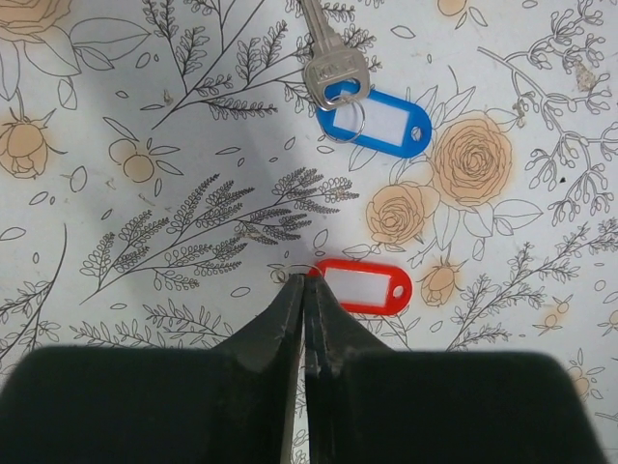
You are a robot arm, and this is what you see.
Would you say the blue-tagged key located at (372, 116) sits under 9.4 centimetres away from the camera? Reply YES or NO. NO
Depth reading at the red-tagged key located at (362, 287), in centimetres? Round it. Say it as you would aloud. sixteen centimetres
Given pixel (60, 19) and pixel (403, 47), return the one closer to the camera. pixel (60, 19)
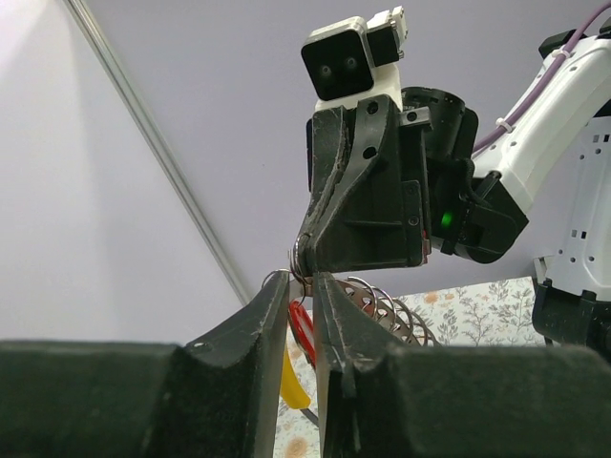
Would you say pixel (535, 226) sits under 30 centimetres away from the camera? Reply YES or NO. NO
Depth reading at pixel (141, 76), in centimetres? Round it. Say it as you would aloud. eighty-eight centimetres
Given pixel (347, 101) and pixel (167, 88), return the one closer to the camera. pixel (347, 101)
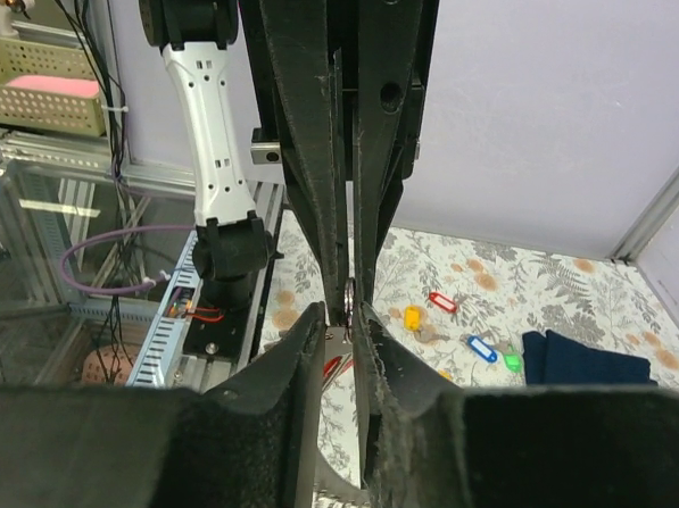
Would you say the green-tagged key located at (512, 361) sits under 100 centimetres away from the camera? Reply YES or NO. YES
Depth reading at the red-tagged key located at (441, 302), in centimetres? Round it. Say it as you would aloud. seventy centimetres
Given pixel (175, 368) and pixel (607, 463), return the one closer to the camera. pixel (607, 463)
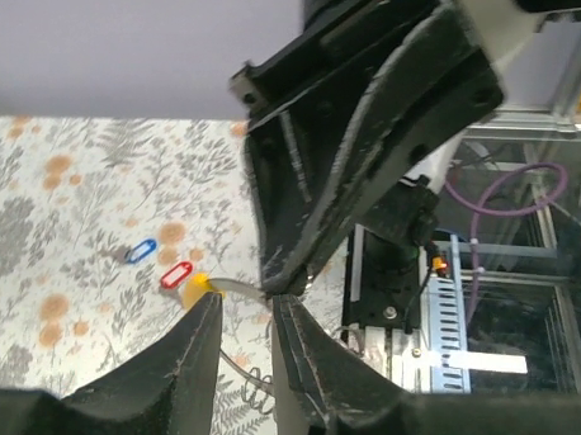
Would you say the blue tag located at (141, 251) sits under 150 centimetres away from the camera? Reply YES or NO. YES
Depth reading at the red tag located at (175, 273), in centimetres? Round it. Say it as you would aloud. sixty-four centimetres
Given pixel (147, 228) and pixel (65, 393), return the one closer to the camera. pixel (65, 393)
